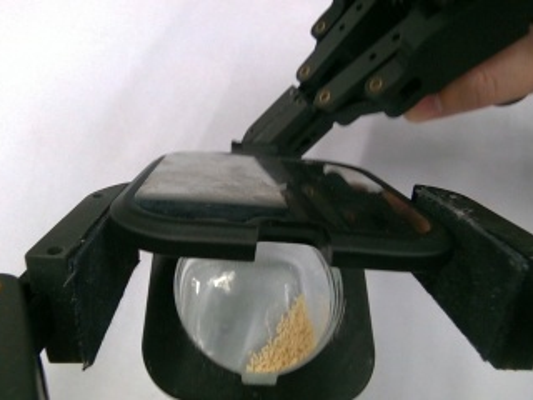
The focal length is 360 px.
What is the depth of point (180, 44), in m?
0.284
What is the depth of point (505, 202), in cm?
23.3
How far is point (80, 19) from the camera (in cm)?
29.1
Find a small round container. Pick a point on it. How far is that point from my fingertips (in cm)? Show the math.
Where the fingertips would meet: pixel (267, 206), depth ~ 11.2 cm
Small round container: pixel (260, 307), depth ~ 9.6 cm
Forward = object depth - fingertip depth = 9.6 - 11.2 = -1.6 cm
Right of the fingertips ~ -0.3 cm
Down from the fingertips ~ 2.7 cm
Total distance = sqrt(forward**2 + right**2 + down**2) = sqrt((-1.6)**2 + (-0.3)**2 + 2.7**2) = 3.2 cm
